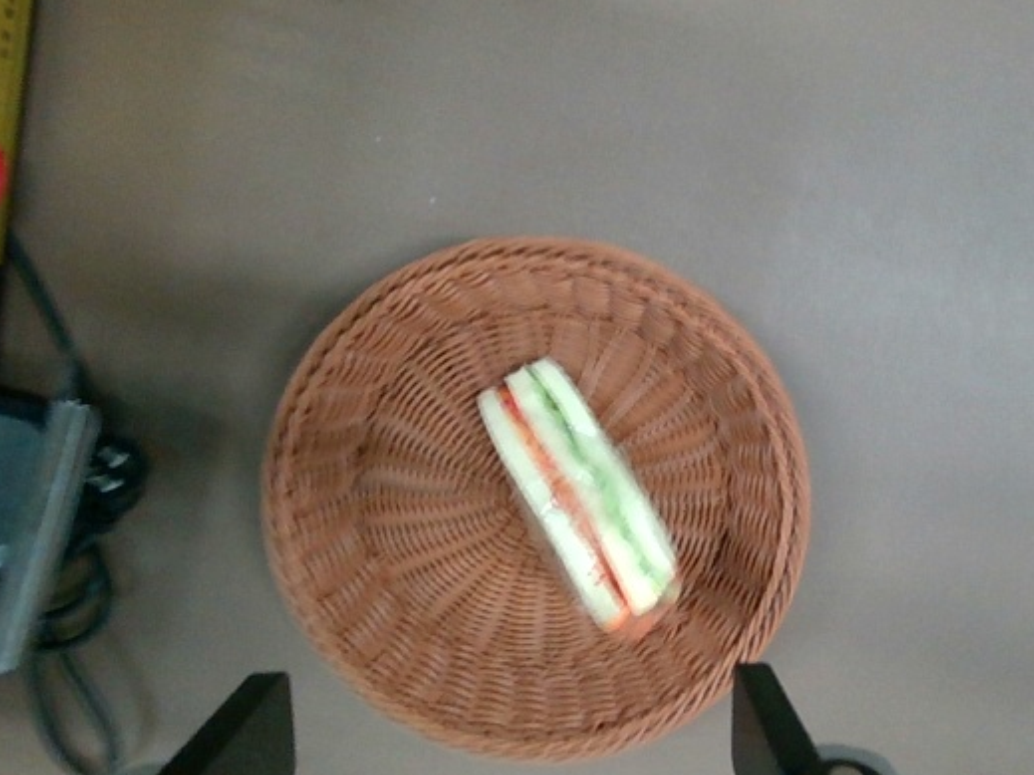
* **the sandwich compared to the basket, nearer:** sandwich
* **the basket width, estimated (m):** 0.289
